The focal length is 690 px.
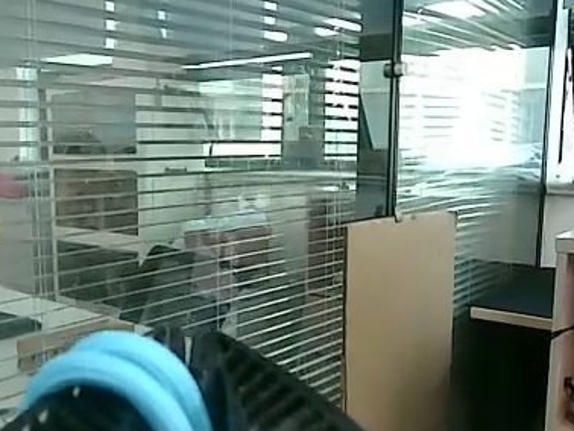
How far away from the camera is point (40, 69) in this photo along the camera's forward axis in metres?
0.698

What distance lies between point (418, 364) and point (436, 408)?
0.135m

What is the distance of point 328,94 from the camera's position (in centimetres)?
111.6

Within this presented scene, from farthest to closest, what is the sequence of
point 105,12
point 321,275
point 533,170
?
1. point 533,170
2. point 321,275
3. point 105,12

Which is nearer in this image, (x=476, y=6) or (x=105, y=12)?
(x=105, y=12)

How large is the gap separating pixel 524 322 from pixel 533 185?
461 mm

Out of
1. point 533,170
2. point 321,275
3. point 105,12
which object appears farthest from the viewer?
point 533,170

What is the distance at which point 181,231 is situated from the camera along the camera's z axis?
0.896 metres

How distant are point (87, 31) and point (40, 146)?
0.457 ft

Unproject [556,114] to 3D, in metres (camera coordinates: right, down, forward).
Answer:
(0.690, -0.260, 1.885)

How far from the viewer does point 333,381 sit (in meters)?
1.195

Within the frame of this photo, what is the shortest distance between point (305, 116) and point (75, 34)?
436 millimetres

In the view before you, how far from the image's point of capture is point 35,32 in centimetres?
68.7

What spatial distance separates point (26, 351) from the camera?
731 mm

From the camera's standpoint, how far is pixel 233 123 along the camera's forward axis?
95.2cm

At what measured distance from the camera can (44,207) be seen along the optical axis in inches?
28.48

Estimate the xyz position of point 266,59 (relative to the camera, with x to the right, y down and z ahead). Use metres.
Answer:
(-0.030, -0.223, 0.991)

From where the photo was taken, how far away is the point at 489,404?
5.443ft

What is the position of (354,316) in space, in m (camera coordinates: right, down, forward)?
(0.116, 0.175, 1.202)

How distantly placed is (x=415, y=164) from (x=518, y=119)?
0.494 metres

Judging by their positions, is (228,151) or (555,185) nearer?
(228,151)

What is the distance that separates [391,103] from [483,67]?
1.218ft

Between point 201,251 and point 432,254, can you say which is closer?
point 201,251
